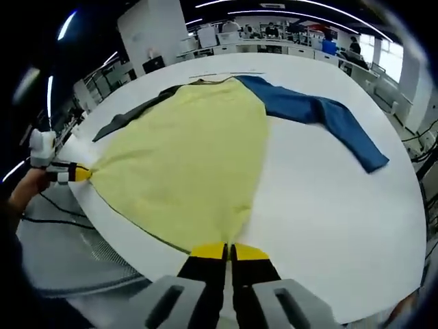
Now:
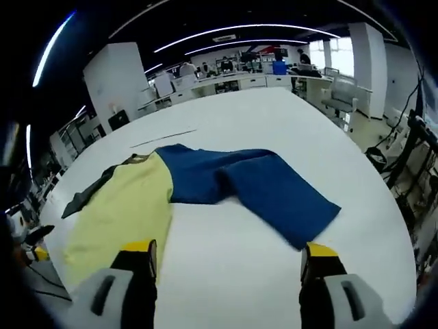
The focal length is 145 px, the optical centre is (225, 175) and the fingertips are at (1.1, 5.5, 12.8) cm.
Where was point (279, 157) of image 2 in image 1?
[349, 112]
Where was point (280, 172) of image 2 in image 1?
[352, 121]
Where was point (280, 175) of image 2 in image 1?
[352, 123]
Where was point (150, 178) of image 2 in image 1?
[234, 95]
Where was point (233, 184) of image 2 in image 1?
[324, 114]
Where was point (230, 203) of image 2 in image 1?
[321, 127]
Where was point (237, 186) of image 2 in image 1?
[325, 117]
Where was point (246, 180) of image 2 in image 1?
[331, 115]
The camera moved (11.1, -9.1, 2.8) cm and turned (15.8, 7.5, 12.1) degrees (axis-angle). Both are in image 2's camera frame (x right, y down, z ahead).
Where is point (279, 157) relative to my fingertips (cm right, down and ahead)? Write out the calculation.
Match in image 1: (349, 112)
Lens distortion: too large to triangulate
Estimated depth ≈ 23.1 cm
Right of the camera ≈ 9.1 cm
Down from the camera ≈ -3.0 cm
From the fingertips = (right, down, depth) - fingertips = (9.1, -3.0, 23.1) - (1.1, 5.5, 12.8) = (8.0, -8.5, 10.3) cm
Between the fingers? no
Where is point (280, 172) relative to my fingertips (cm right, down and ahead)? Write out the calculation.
Match in image 1: (352, 121)
Lens distortion: too large to triangulate
Estimated depth ≈ 21.6 cm
Right of the camera ≈ 8.6 cm
Down from the camera ≈ -0.6 cm
From the fingertips = (right, down, depth) - fingertips = (8.6, -0.6, 21.6) - (1.1, 5.5, 12.8) = (7.5, -6.1, 8.8) cm
Between the fingers? no
